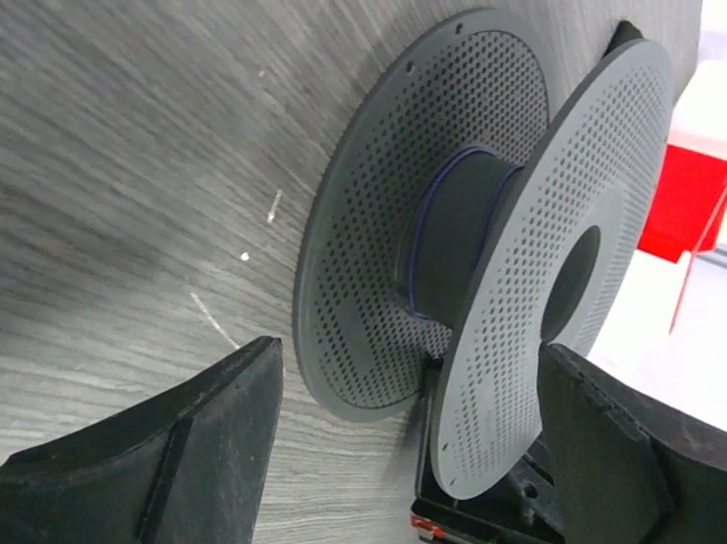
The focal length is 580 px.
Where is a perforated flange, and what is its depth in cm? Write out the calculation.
Position in the image: (462, 95)
Endpoints: (321, 403), (499, 11)
Size in the image = √((499 − 321)² + (403 − 11)²) = 431 px
Physical size ≈ 17.9 cm
Depth = focal length × physical size / size in the image = 580 × 17.9 / 431 = 24.1 cm
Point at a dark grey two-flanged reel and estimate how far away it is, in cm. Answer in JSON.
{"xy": [486, 198], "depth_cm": 23.4}
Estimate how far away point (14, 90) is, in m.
0.109
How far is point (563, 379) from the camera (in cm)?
11.9
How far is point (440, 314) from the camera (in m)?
0.254
